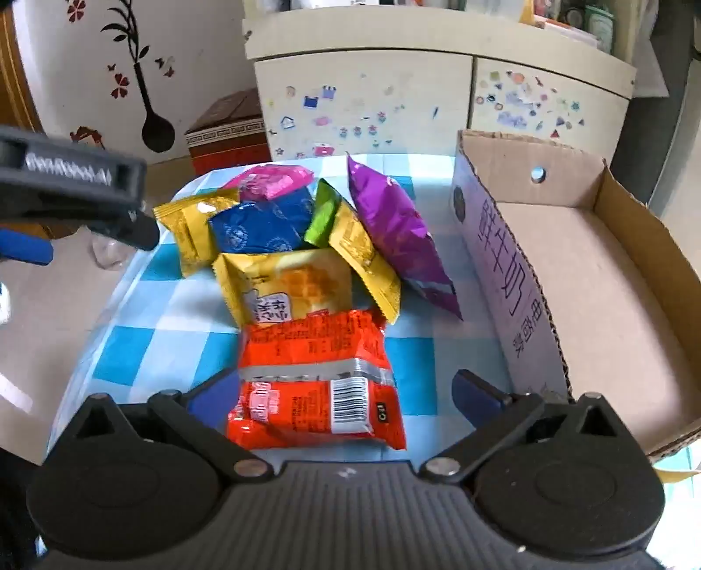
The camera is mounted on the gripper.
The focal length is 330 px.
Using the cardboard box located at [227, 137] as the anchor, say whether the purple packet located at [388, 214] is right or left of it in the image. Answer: right
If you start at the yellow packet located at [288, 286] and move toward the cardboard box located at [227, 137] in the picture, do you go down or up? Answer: up
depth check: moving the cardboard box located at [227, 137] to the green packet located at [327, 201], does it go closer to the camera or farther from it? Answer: closer
